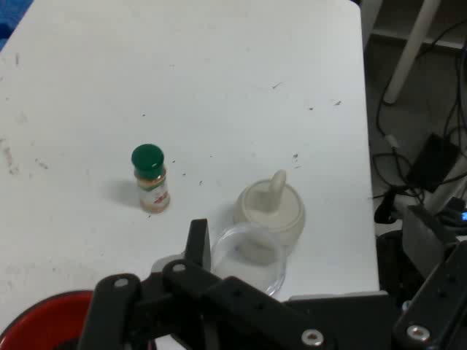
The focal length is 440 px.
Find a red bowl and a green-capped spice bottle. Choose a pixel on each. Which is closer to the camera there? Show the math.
Red bowl: at (52, 322), depth: about 44.3 cm
Green-capped spice bottle: at (148, 156), depth: about 49.1 cm
Compare the depths: 44.3 < 49.1
Answer: red bowl
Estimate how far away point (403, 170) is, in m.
1.32
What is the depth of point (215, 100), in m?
0.68
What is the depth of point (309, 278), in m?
0.53
